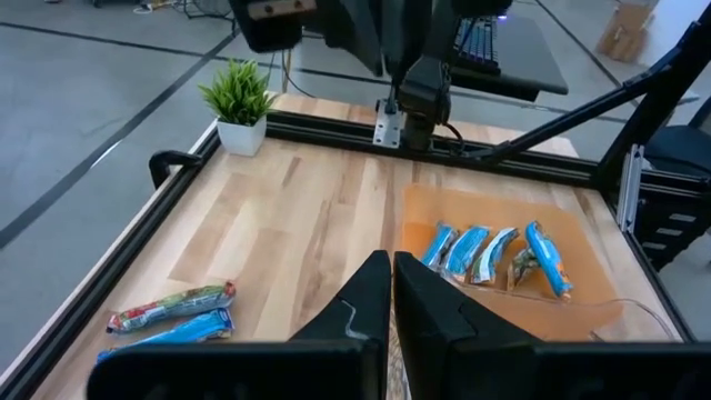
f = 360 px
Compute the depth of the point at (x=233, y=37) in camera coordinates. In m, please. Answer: 3.104
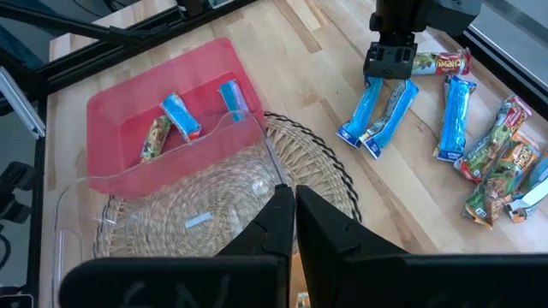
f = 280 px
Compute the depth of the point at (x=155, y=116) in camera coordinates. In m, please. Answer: 0.489
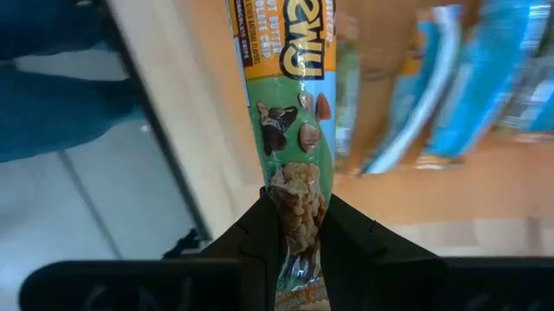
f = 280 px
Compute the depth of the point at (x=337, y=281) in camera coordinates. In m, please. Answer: 0.079
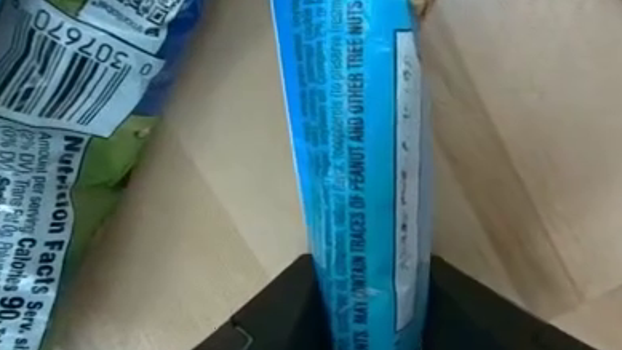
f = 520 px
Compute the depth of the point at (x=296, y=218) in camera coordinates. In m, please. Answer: 0.107
